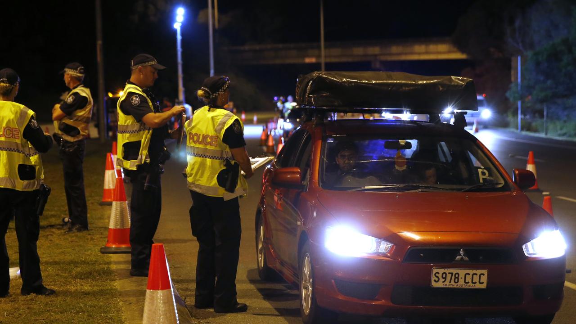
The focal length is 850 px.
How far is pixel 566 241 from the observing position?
397 inches

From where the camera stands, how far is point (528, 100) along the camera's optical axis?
1742 inches

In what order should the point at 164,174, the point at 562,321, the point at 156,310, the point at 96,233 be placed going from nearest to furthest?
the point at 156,310, the point at 562,321, the point at 96,233, the point at 164,174

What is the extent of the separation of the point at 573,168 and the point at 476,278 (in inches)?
614

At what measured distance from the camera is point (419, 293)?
18.0 ft

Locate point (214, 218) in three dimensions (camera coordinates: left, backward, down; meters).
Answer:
(0.57, -6.63, 0.44)

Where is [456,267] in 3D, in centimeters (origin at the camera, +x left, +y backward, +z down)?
(-107, -544, 67)

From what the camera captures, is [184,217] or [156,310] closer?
[156,310]

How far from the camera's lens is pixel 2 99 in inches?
281

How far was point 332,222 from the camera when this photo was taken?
574cm

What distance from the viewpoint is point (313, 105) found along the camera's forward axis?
24.3ft

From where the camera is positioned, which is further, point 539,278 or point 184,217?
point 184,217

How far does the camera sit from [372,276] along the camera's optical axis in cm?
548

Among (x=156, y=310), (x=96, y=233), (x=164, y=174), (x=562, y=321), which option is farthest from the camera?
(x=164, y=174)

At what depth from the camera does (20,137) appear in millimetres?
7027

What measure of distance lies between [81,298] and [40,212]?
82 cm

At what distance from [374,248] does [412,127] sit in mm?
1809

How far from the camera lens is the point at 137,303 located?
6820mm

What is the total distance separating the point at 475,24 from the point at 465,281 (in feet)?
224

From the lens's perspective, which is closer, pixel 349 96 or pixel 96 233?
pixel 349 96

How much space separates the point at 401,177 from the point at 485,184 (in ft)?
2.18

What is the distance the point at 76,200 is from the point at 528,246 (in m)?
6.44

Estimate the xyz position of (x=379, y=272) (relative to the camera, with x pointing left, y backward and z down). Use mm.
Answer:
(-584, -5477, 705)
